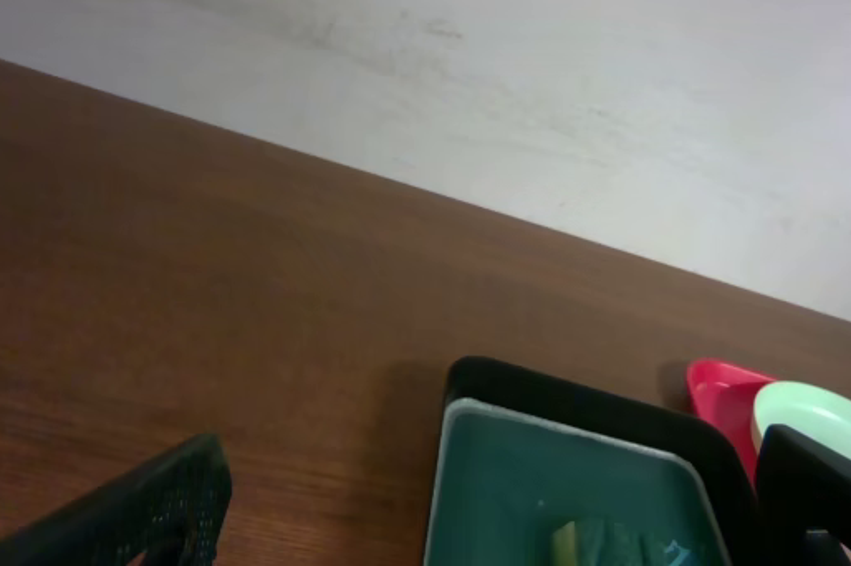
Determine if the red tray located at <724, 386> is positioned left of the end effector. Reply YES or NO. NO.
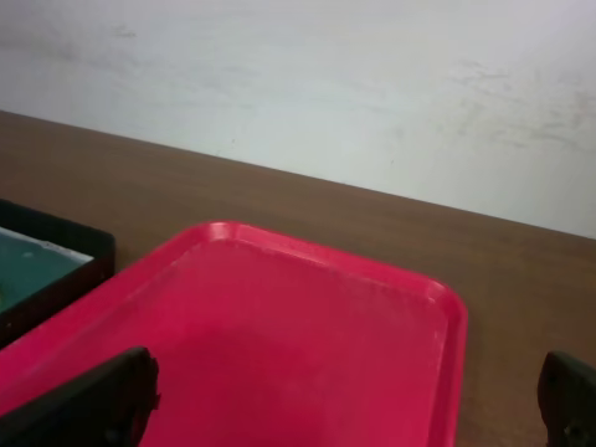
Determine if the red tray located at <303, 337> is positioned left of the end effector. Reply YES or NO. YES.
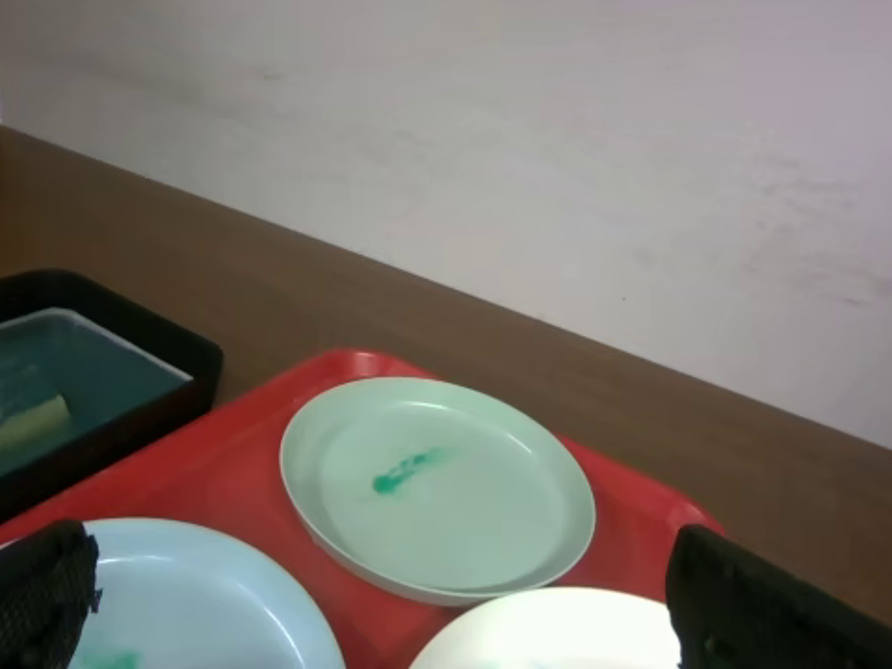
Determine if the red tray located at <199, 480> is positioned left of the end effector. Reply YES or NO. YES.
